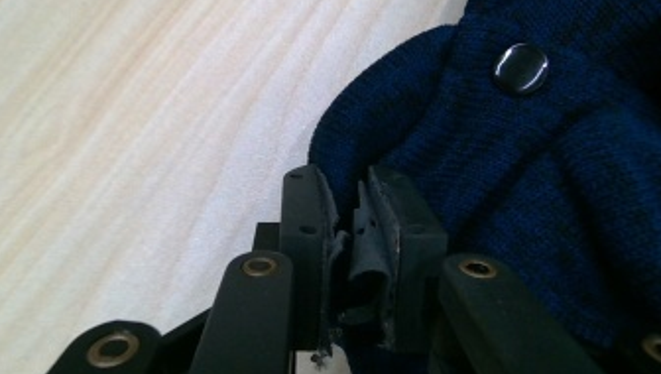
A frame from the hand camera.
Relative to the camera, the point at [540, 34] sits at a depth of 9.4 centimetres.
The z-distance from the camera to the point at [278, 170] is 12.9 centimetres.
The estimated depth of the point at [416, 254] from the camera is 7.5 centimetres.
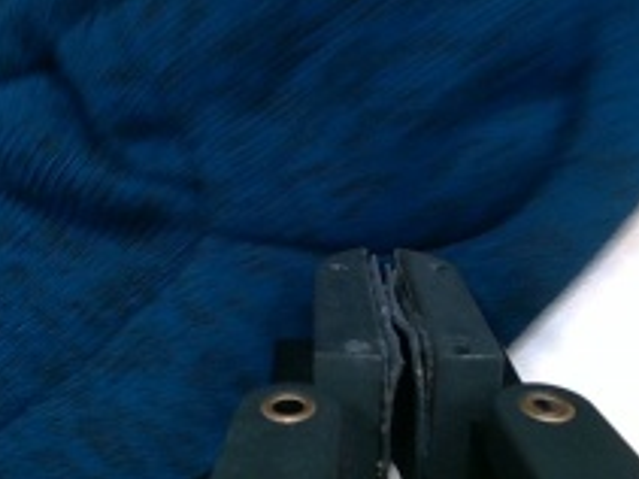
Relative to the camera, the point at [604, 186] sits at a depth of 11.4 centimetres.
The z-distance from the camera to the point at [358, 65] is 11.9 centimetres.
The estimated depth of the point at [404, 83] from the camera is 11.9 centimetres.
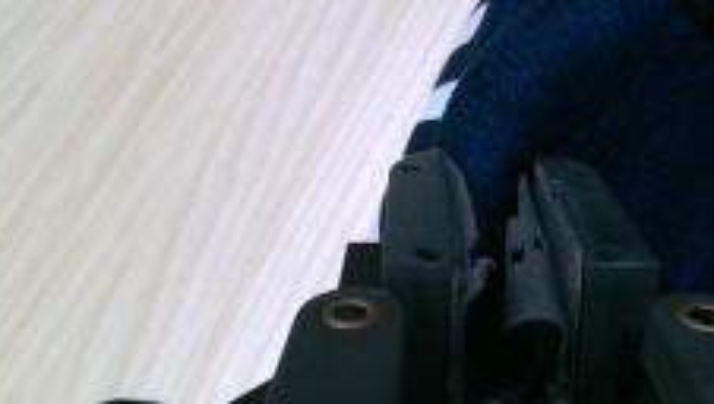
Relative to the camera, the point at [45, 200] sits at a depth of 30.6 centimetres.
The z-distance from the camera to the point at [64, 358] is 26.8 centimetres.
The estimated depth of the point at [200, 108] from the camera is 29.2 centimetres.
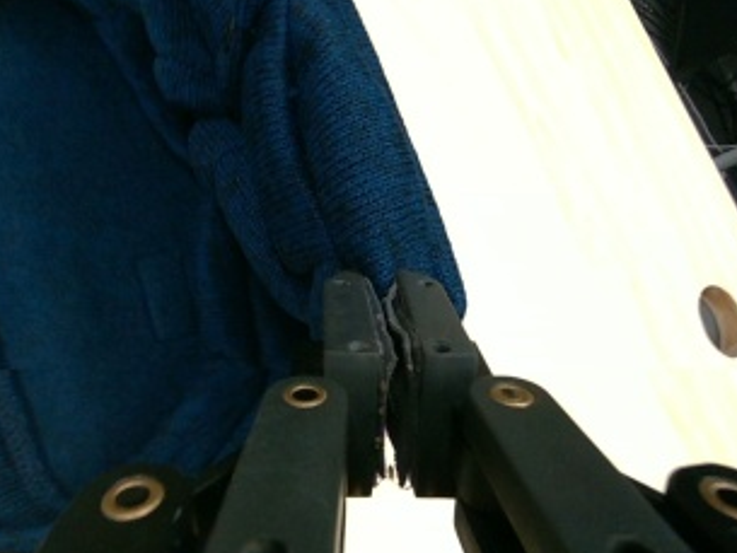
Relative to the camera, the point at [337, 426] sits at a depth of 6.6 centimetres.
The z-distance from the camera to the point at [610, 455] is 28.8 centimetres.
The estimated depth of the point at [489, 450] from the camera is 6.7 centimetres.
